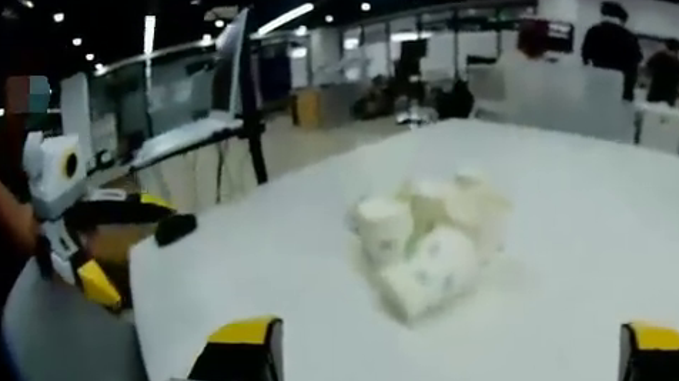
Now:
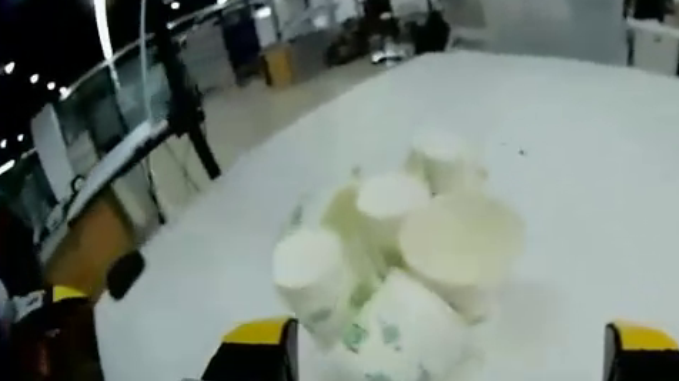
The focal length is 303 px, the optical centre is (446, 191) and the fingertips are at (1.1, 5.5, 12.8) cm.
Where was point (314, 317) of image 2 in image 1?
[381, 246]
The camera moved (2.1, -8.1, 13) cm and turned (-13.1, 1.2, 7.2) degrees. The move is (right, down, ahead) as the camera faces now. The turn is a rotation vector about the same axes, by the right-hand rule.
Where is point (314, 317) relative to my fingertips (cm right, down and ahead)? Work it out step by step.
Same point in image 1: (381, 246)
Lens distortion: too large to triangulate
Estimated depth ~ 16.6 cm
Right of the camera ~ -8.3 cm
Down from the camera ~ 7.9 cm
Offset = (right, down, depth) - fingertips = (-8.3, 7.9, 16.6) - (1.1, 5.5, 12.8) = (-9.4, 2.4, 3.8) cm
Between the fingers? no
